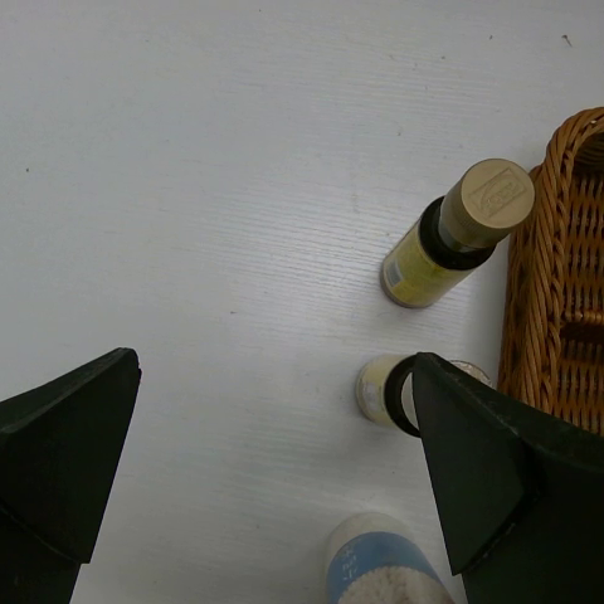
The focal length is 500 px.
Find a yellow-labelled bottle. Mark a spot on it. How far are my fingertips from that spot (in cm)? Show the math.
Where the fingertips would meet: at (272, 362), depth ≈ 14.9 cm
Yellow-labelled bottle: at (457, 232), depth ≈ 19.6 cm
Ahead = object depth - fingertip depth = 19.6 - 14.9 = 4.7 cm
Right of the fingertips ≈ 7.2 cm
Down from the fingertips ≈ -4.6 cm
Total distance = √(ahead² + right² + down²) = √(4.7² + 7.2² + (-4.6)²) = 9.8 cm
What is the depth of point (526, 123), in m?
0.342
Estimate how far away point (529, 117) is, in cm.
34.3
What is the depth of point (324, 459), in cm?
31.4
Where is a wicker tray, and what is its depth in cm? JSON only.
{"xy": [603, 355], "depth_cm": 31.1}
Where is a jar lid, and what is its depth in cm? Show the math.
Location: (491, 200)
Edge pixels: (462, 177), (513, 228)
Size in pixels = √((513 - 462)² + (228 - 177)²) = 72 px
Physical size ≈ 2.7 cm
Distance from the camera = focal length · physical size / size in pixels = 500 · 2.7 / 72 = 18.8 cm
